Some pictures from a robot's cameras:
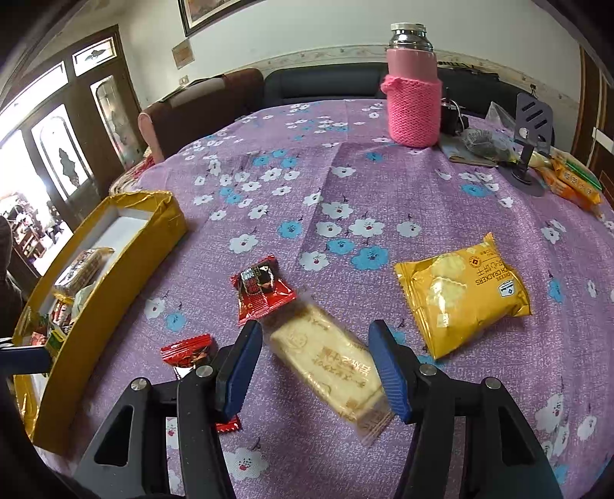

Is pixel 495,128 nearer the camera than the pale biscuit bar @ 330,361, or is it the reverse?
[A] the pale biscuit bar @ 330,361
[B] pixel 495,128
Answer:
[A]
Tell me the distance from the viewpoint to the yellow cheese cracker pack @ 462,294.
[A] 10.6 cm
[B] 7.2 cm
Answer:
[A]
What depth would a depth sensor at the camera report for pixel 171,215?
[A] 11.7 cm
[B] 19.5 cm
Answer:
[B]
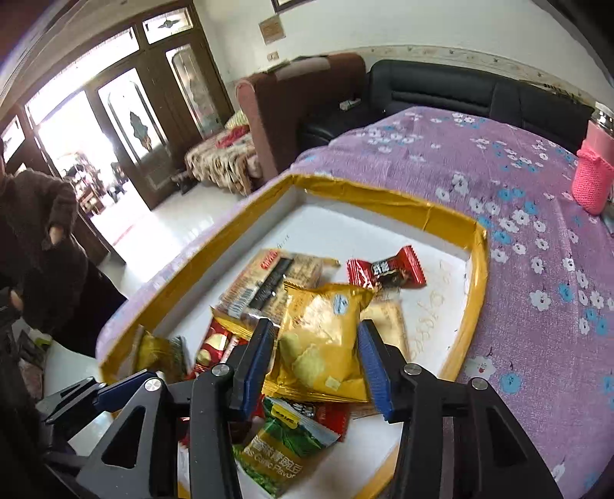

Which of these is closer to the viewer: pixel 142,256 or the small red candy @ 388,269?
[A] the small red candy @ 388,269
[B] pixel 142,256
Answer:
[A]
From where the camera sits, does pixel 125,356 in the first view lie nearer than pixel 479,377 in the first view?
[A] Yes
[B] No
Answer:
[B]
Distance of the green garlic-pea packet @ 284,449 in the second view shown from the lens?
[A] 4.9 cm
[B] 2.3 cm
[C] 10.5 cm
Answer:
[C]
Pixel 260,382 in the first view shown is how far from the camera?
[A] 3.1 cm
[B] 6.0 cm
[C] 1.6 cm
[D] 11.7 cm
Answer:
[D]
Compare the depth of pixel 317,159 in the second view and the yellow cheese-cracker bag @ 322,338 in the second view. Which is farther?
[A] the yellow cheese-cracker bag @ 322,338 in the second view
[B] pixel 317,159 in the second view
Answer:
[B]
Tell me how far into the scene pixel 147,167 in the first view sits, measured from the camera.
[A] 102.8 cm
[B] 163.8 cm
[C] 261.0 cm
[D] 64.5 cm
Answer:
[B]
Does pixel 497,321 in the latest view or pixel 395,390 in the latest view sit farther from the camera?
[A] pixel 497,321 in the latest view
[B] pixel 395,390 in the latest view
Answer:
[A]
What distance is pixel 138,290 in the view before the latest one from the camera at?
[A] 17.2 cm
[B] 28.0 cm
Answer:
[A]
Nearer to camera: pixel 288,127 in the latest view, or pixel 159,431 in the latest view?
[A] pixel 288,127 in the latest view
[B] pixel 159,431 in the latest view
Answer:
[B]
